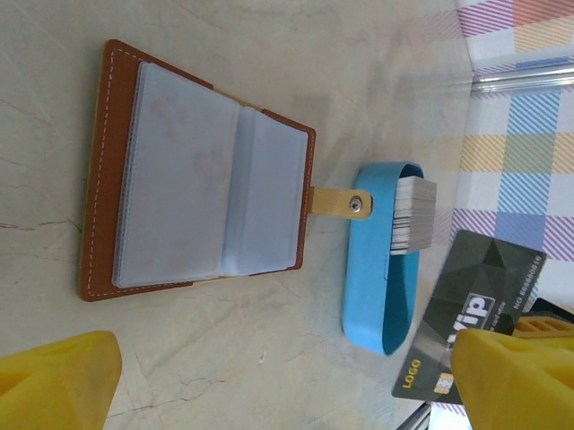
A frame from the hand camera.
Q1. Let me check the distance from the tray seen at <380, 287> to the wallet seen at <201, 210>. Reply in plain English.
A1. Estimated: 19.7 cm.

Q2. How far are the dark credit card seen at <466, 309> and the point at <91, 203> from each other? Reply in plain English.
A2. Around 17.0 cm, point to point.

Q3. what depth is the tray seen at <380, 287> at
Reply in plain English.
A3. Maybe 31.1 cm.

